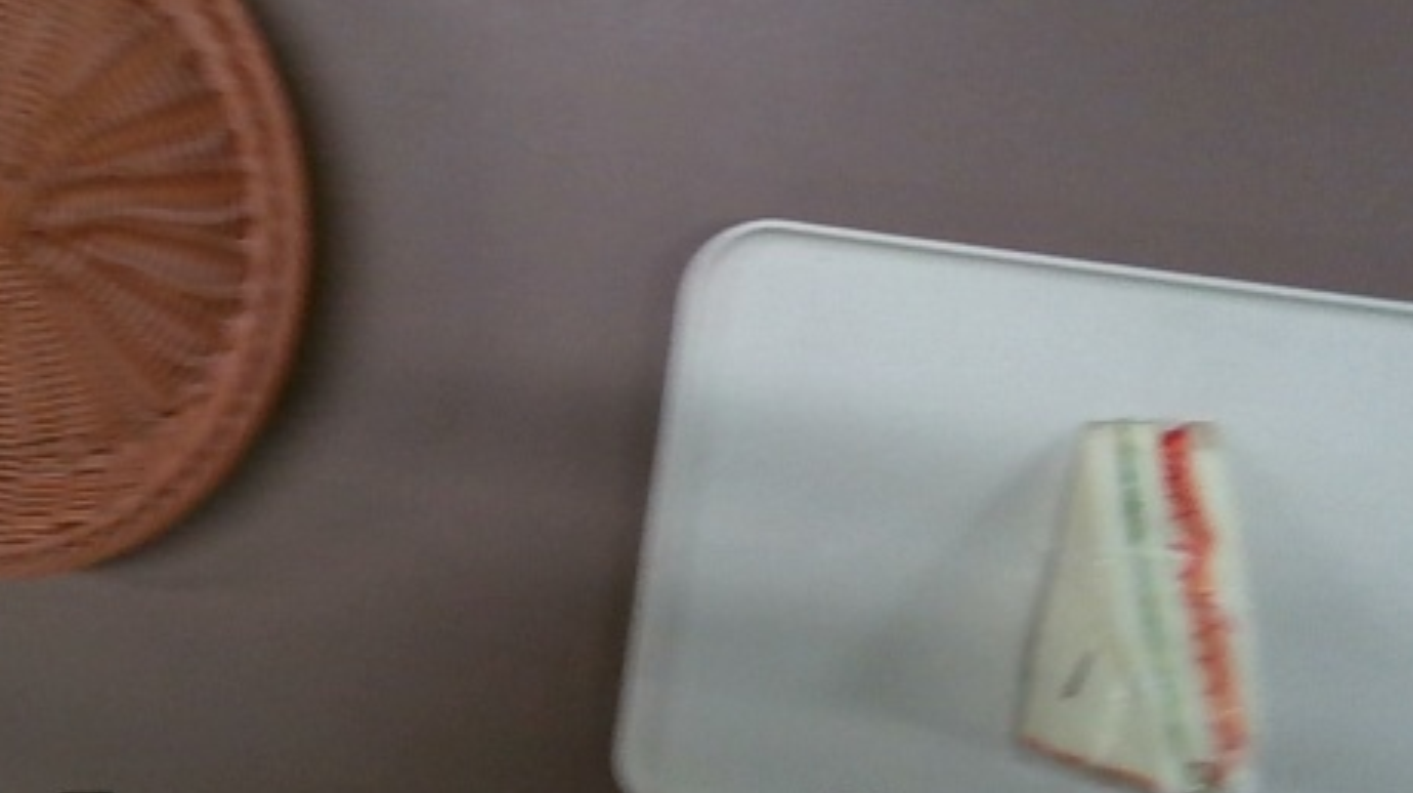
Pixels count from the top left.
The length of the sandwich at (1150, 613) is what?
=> It measures roughly 138 mm.
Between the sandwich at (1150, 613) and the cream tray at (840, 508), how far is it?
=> Close to 121 mm.
